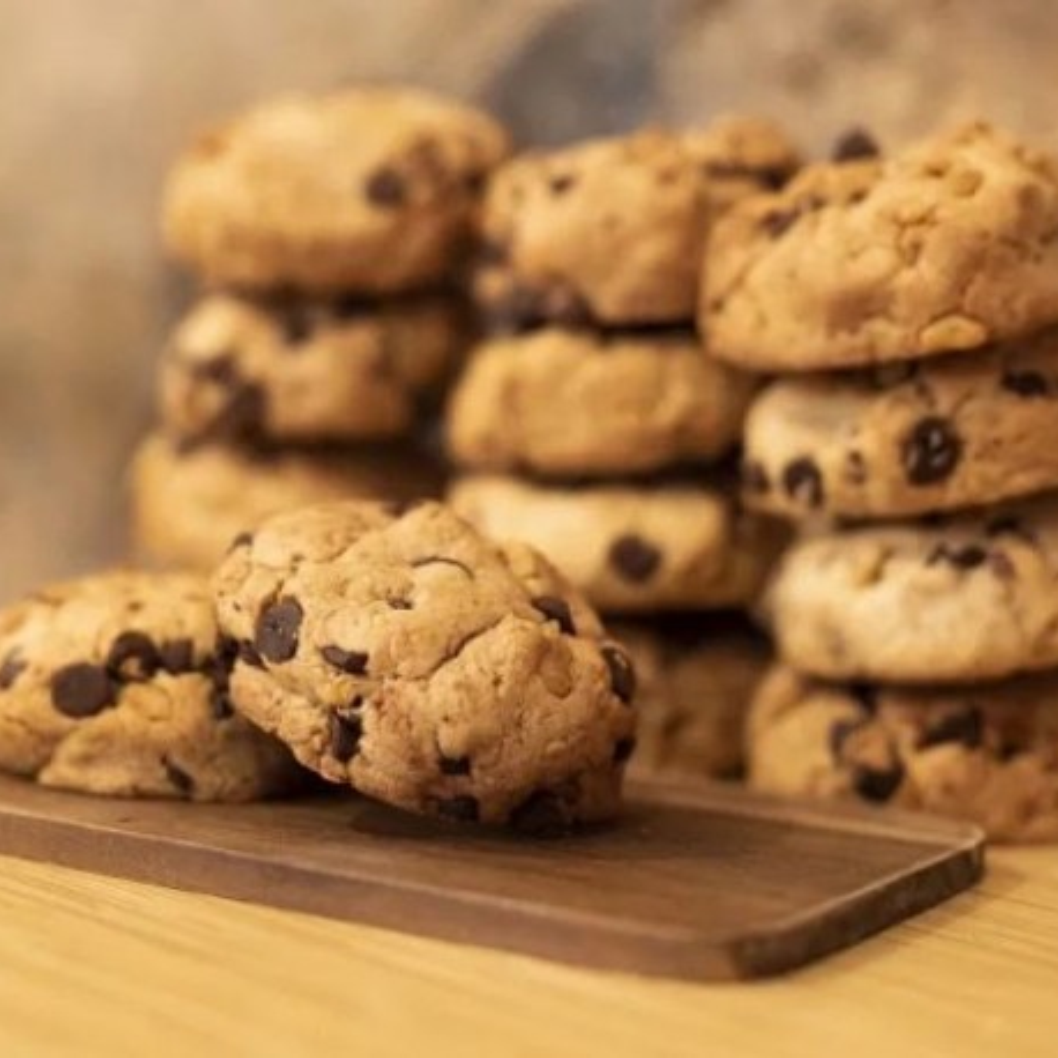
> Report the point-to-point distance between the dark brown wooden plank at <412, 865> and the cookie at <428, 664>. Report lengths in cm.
3.2 cm
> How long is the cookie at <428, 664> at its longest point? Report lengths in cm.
7.1 cm
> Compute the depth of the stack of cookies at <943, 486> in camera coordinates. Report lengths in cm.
59.4 cm
